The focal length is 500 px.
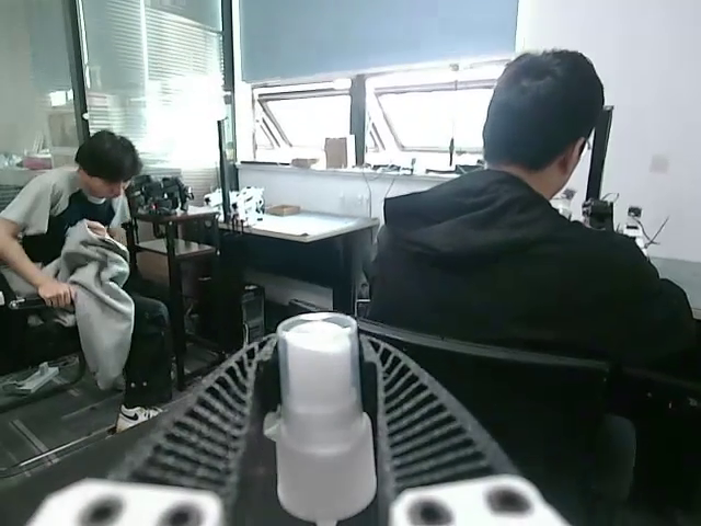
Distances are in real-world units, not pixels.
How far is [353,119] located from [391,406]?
299.4 cm

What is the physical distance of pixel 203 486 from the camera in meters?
0.084

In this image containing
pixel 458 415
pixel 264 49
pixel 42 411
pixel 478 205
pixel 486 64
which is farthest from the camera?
pixel 264 49

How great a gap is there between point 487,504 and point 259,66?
3.448 metres

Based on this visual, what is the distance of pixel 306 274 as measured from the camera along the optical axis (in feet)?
8.573

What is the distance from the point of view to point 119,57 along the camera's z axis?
301.6 centimetres

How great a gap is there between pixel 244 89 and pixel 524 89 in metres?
2.916

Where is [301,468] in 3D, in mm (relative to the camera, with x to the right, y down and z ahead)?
(-10, 52, 123)

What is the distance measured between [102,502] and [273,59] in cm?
336.0

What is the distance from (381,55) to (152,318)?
1.823m

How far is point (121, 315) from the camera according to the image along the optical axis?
1.690 m

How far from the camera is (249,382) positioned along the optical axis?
10.8 cm

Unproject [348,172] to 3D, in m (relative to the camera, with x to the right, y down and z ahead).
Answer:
(0.027, -0.499, 2.887)

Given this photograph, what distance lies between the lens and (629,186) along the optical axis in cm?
210.4

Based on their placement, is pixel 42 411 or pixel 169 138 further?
pixel 169 138

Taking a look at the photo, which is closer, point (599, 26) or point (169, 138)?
point (599, 26)

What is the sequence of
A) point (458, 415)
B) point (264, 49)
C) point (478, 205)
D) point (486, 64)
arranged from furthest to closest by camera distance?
point (264, 49) > point (486, 64) > point (478, 205) > point (458, 415)

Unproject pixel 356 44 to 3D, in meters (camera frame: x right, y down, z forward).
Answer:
(0.069, -1.195, 2.788)

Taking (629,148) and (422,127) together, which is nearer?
(629,148)

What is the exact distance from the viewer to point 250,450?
0.304ft

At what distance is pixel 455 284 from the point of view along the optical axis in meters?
0.777

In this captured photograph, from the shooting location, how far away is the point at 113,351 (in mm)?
1696

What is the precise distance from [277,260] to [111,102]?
1445mm
